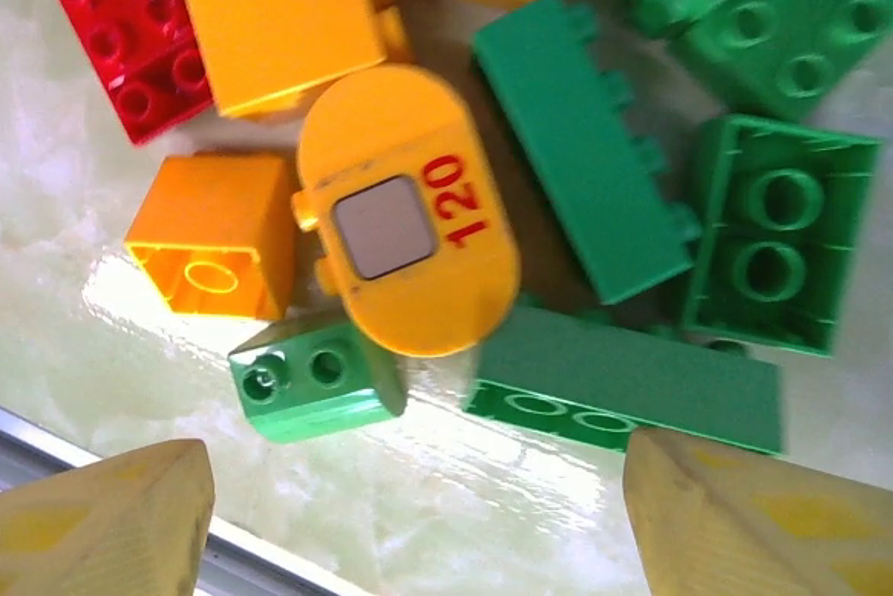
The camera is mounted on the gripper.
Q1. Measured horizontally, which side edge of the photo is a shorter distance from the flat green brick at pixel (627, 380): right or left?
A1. Right

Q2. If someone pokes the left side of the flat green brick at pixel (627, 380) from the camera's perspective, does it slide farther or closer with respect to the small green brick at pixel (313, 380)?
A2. Farther

